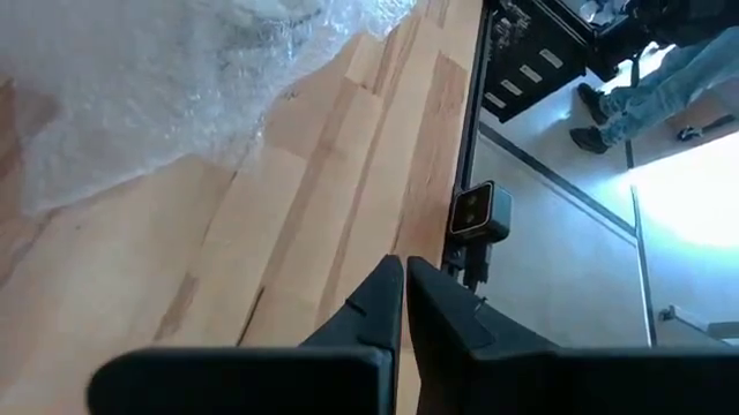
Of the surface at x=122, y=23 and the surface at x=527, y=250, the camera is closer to the surface at x=122, y=23.
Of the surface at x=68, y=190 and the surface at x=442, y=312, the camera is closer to the surface at x=442, y=312.
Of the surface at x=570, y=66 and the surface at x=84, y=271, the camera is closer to the surface at x=84, y=271.
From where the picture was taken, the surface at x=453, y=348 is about six centimetres away.
